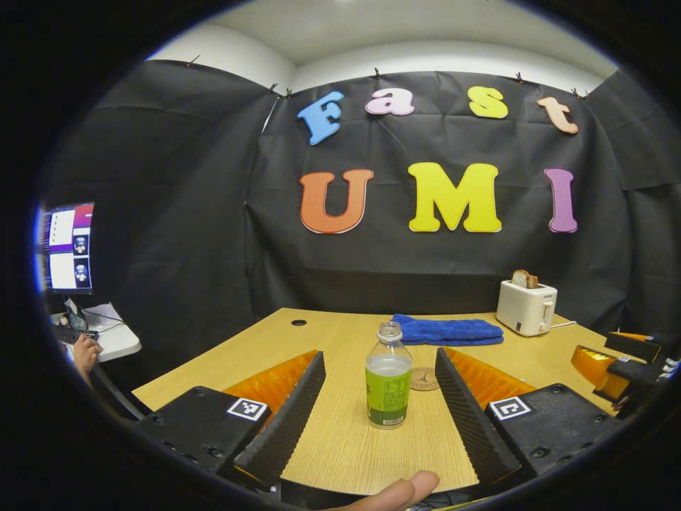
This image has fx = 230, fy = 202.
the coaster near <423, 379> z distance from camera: 343 millimetres
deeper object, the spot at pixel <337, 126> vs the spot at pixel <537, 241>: the spot at pixel <337, 126>
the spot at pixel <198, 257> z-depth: 747 millimetres
